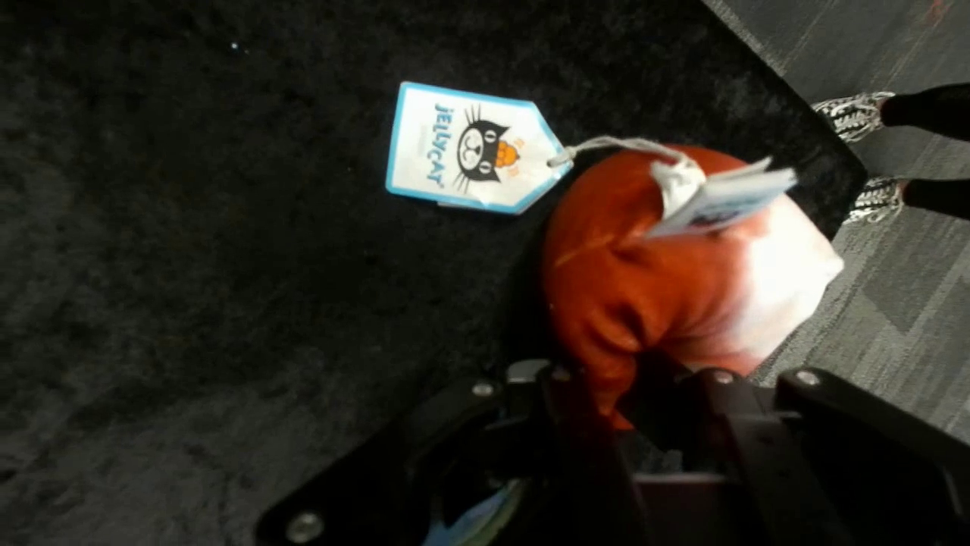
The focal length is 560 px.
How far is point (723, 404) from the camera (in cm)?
11.4
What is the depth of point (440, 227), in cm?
17.5
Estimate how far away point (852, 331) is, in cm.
153.5
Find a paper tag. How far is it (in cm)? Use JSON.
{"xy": [473, 141], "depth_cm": 17.4}
